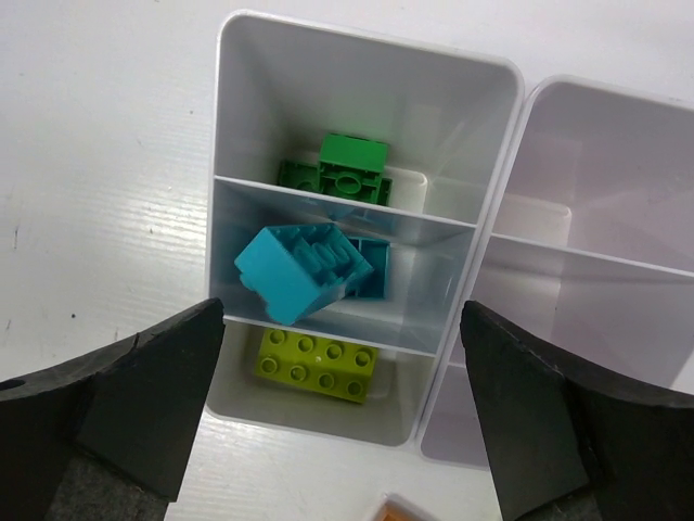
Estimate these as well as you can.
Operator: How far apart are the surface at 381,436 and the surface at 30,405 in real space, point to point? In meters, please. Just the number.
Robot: 0.157
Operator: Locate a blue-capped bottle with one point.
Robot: not in frame
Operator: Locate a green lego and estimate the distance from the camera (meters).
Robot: 345,167, 0.209m
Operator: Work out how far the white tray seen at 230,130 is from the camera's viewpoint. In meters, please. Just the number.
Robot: 0.151
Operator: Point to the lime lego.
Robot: 317,366
